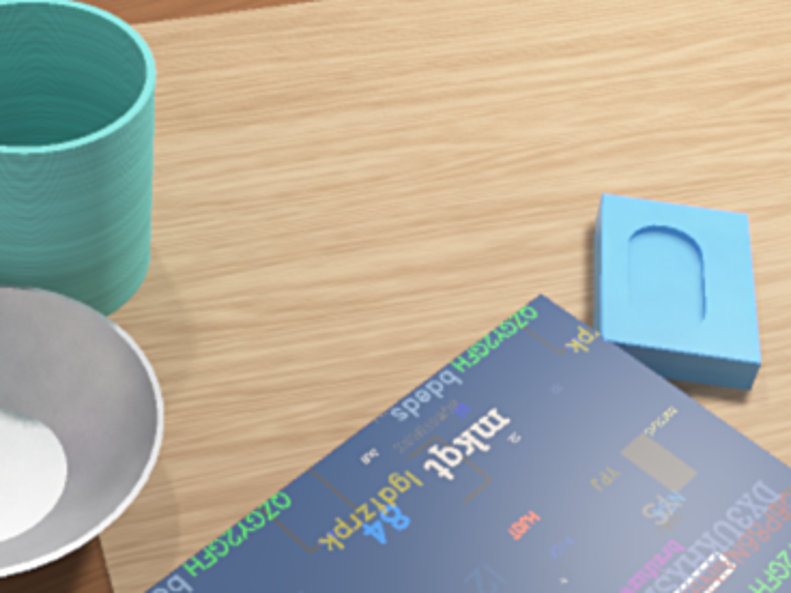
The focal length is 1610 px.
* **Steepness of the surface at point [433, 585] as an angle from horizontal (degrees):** 0 degrees
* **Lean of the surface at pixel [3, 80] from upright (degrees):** 1 degree
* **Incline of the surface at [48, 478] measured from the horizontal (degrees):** 0 degrees
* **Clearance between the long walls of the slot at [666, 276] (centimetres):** 2.8 cm
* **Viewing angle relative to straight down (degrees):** 45 degrees
